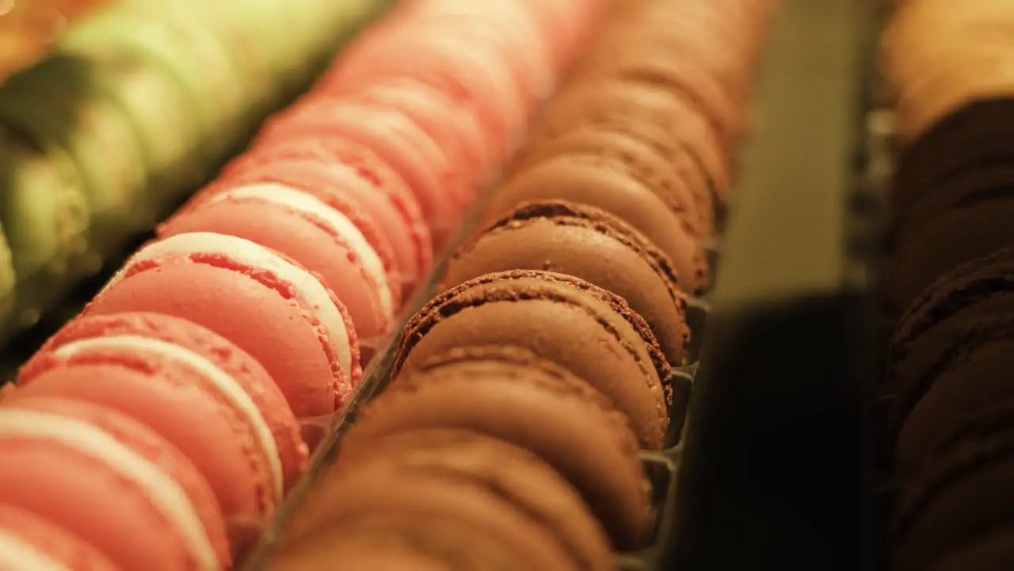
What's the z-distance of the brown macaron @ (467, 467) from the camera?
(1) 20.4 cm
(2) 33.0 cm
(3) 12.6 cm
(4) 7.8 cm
1
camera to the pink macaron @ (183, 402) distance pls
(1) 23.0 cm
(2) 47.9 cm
1
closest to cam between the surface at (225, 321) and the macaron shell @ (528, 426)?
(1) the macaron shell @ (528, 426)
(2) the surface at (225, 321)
1
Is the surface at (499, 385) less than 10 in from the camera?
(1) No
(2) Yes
2
